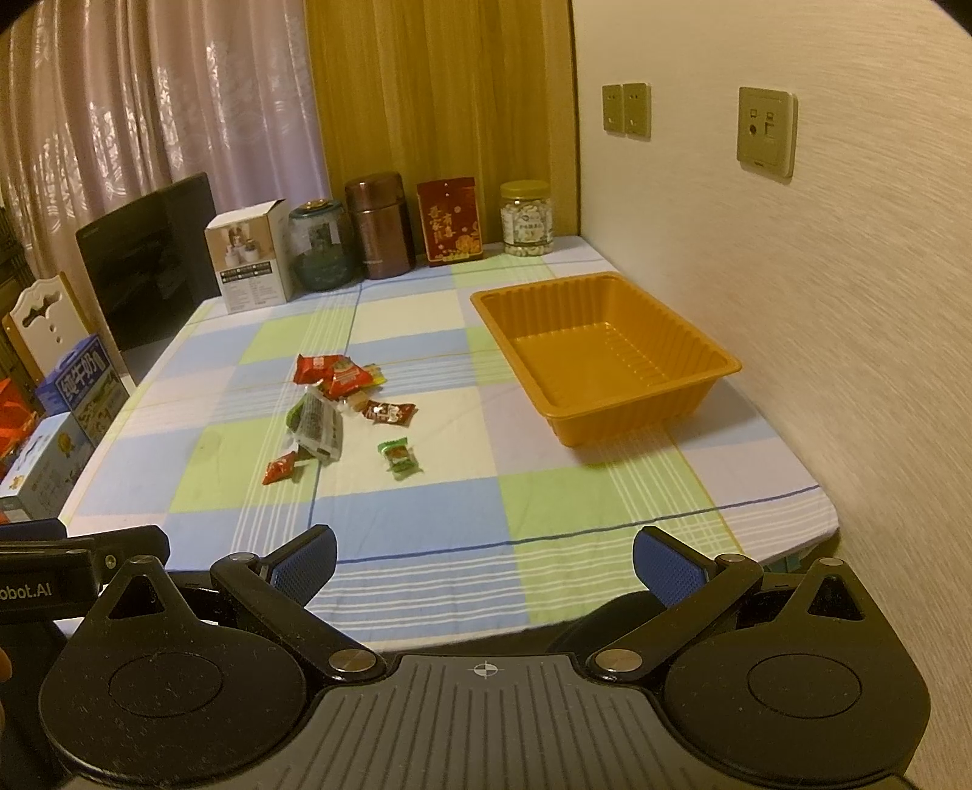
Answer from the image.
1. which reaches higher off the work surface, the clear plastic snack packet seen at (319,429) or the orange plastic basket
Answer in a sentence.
The orange plastic basket is taller.
